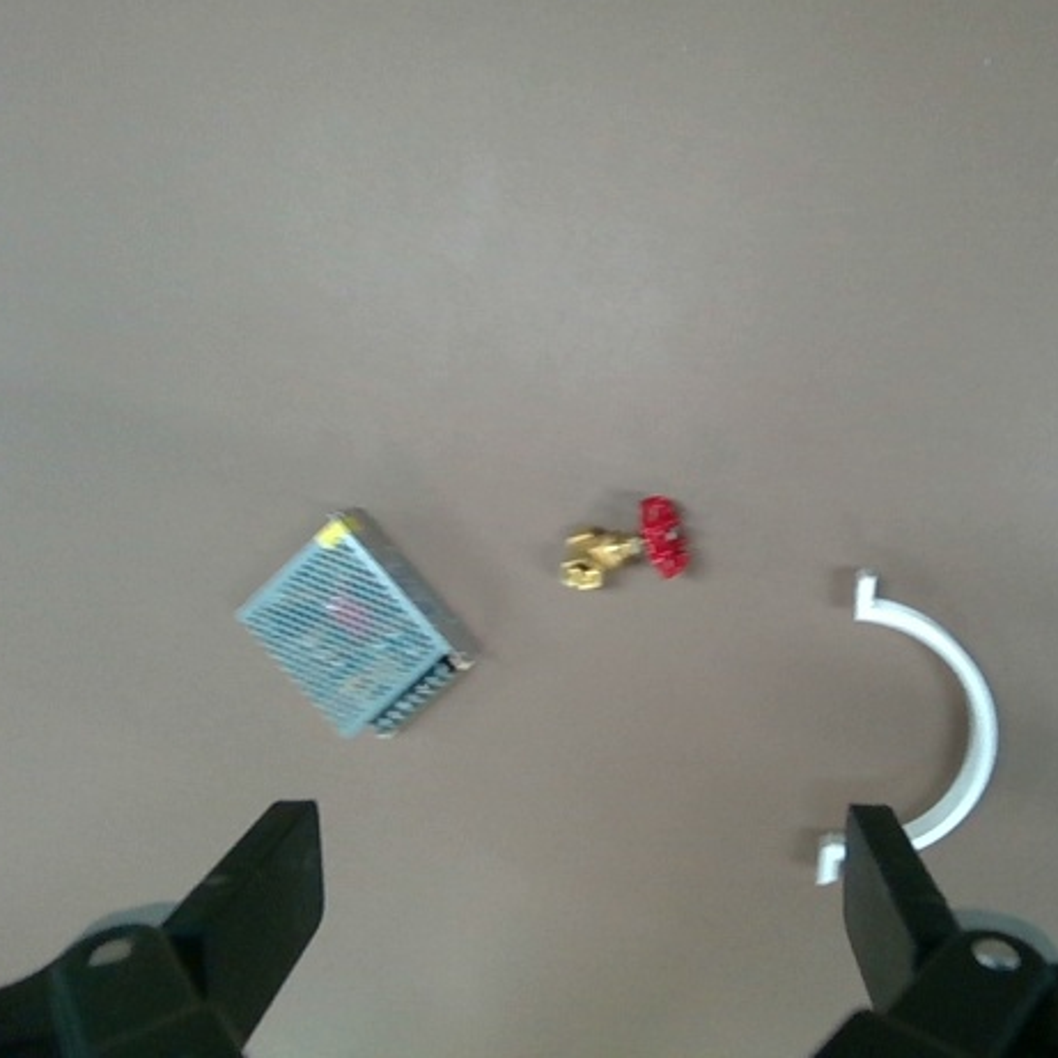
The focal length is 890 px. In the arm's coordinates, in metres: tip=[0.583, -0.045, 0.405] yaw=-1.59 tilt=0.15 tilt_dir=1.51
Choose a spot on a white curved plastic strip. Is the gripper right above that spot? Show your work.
White curved plastic strip: at (969, 781)
Where the gripper would land: (717, 560)
Offset right in the image ≈ 0.154 m
Offset up in the image ≈ -0.134 m
Image right, in the arm's axes = (cos(yaw), sin(yaw)) = (cos(-1.59), sin(-1.59)) = (-0.019, -1.000)
Image up, in the arm's axes = (-sin(yaw), cos(yaw)) = (1.000, -0.019)
Move = offset right × image right + offset up × image up = 0.154 × (-0.019, -1.000) + (-0.134) × (1.000, -0.019) = (-0.137, -0.151) m
Target = tip + move = (0.583, -0.045) + (-0.137, -0.151) = (0.446, -0.196) m
Length of the move = √((-0.137)² + (-0.151)²) = 0.204 m
Lined up (within 0.02 m)? 0.204 ≥ 0.02, so no
